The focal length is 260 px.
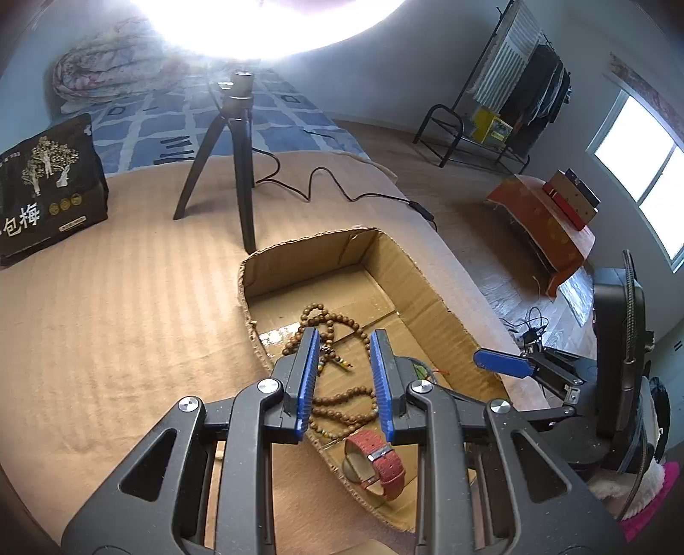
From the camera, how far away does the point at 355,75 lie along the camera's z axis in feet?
4.414

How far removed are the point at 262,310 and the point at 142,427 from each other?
0.168 m

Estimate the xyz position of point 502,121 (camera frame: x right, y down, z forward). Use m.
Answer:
(1.276, -1.188, 1.572)

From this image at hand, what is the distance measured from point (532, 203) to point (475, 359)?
145.8cm

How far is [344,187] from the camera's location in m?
0.445

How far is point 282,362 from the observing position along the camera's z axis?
3.66 inches

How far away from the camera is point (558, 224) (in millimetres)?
1085

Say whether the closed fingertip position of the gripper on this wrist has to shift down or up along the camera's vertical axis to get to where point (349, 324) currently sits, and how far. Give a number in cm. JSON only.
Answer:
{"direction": "down", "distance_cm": 2.1}

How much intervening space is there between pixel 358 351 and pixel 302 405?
189 mm

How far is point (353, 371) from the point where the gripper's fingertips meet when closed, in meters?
0.128

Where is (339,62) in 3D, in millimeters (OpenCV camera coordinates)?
(-22, -1256, 1230)

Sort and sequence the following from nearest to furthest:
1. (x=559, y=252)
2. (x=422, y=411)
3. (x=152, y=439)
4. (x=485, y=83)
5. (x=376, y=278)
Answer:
(x=152, y=439) → (x=422, y=411) → (x=376, y=278) → (x=559, y=252) → (x=485, y=83)

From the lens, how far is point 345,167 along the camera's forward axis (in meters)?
0.493

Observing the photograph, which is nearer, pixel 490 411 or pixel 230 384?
pixel 490 411

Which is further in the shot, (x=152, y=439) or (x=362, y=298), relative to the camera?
(x=362, y=298)

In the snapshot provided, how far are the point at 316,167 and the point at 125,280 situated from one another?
337mm

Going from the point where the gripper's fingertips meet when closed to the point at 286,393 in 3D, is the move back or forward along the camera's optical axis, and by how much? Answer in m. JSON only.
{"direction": "back", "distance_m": 0.055}

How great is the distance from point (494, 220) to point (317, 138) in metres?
1.278

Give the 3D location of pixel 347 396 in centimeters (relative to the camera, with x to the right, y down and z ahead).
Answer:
(0.4, 11.5, 21.9)

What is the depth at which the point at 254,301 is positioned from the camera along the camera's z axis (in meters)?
0.251

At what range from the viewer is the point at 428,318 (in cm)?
27.1

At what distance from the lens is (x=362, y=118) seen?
1.659 m

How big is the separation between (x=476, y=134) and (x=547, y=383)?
2090mm

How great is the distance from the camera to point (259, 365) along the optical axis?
221 mm

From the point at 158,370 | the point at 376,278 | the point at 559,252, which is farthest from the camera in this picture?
the point at 559,252

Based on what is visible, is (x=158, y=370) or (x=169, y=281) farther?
(x=169, y=281)

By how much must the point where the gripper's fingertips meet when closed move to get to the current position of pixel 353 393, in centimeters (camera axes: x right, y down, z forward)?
(1.0, 8.1, 9.6)
